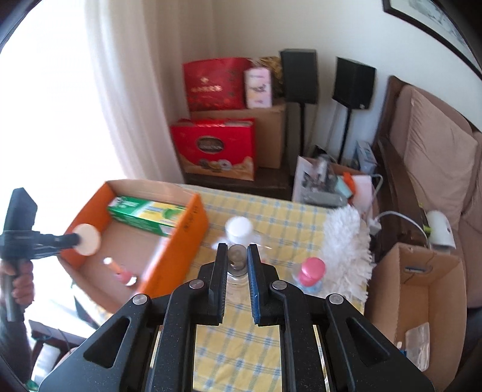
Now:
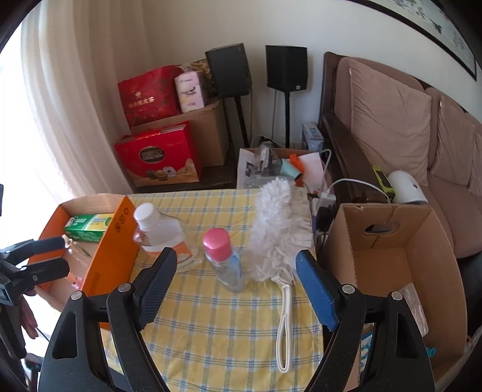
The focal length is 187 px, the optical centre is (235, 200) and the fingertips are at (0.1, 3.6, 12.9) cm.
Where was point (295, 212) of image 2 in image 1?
[361, 243]
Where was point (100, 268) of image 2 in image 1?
[163, 269]
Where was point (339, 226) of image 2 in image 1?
[391, 263]
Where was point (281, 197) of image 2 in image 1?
[352, 227]
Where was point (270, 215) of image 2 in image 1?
[342, 243]
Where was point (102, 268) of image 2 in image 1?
[165, 268]
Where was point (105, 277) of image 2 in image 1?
[166, 278]
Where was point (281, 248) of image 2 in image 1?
[348, 277]
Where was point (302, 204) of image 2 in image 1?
[366, 236]
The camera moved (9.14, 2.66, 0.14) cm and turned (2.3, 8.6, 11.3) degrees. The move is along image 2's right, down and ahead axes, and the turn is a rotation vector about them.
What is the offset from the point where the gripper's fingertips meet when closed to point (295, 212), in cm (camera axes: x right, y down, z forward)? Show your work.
In image 1: (361, 243)
Lens distortion: too large to triangulate
Depth by eye ≈ 29.3 cm
Right of the camera ≈ 9.7 cm
Down from the camera ≈ 1.9 cm
Offset = (right, down, depth) - fingertips = (9.7, 1.9, 29.3) - (0.1, 3.6, 12.9) = (9.6, -1.7, 16.4) cm
Would closing now pinch that exact spot? no
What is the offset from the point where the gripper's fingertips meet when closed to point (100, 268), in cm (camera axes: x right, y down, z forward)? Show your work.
In image 1: (163, 269)
Lens distortion: too large to triangulate
Depth by eye ≈ 21.7 cm
Right of the camera ≈ -20.7 cm
Down from the camera ≈ 10.4 cm
Offset = (right, down, depth) - fingertips = (-20.7, 10.4, 21.7) - (0.1, 3.6, 12.9) = (-20.8, 6.8, 8.8) cm
Would closing now pinch that exact spot? no
